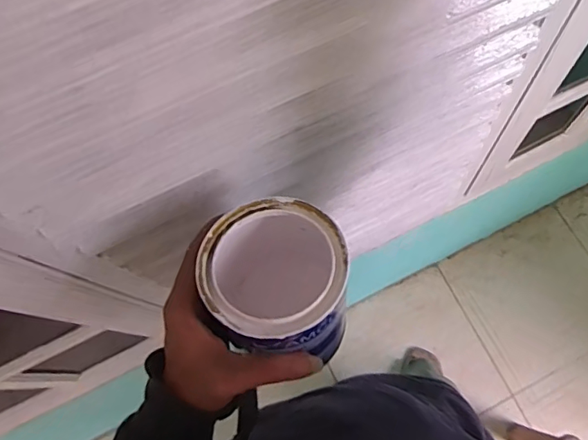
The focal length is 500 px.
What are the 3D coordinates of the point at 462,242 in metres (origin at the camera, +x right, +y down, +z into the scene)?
(0.473, 0.062, 1.379)

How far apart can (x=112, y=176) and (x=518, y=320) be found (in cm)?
127.6

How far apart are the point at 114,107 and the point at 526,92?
437 mm

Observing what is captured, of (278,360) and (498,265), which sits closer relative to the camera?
(278,360)

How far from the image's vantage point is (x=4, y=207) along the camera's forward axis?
1.047 feet

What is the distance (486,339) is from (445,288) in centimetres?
17.2

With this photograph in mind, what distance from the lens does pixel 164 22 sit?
24.4cm

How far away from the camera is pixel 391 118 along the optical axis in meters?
0.435

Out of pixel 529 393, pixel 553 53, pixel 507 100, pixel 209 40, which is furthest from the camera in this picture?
pixel 529 393

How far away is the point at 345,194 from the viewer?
558 millimetres

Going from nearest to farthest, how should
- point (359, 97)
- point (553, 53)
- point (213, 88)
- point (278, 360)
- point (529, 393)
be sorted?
point (213, 88) < point (278, 360) < point (359, 97) < point (553, 53) < point (529, 393)

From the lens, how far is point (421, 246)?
4.418ft

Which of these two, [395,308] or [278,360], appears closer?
[278,360]

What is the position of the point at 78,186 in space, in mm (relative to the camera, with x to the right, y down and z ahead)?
(-135, -22, 333)

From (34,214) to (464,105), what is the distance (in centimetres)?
37.9

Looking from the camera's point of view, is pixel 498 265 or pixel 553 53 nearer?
pixel 553 53

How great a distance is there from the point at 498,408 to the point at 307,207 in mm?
1190

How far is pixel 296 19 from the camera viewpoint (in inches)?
10.82

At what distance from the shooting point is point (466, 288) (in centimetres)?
137.6

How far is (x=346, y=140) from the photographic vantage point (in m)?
0.436

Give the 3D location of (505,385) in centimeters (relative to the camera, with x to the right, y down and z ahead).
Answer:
(55.9, 43.4, 130.7)

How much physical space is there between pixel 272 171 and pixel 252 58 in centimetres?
14.8

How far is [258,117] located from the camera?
344 mm
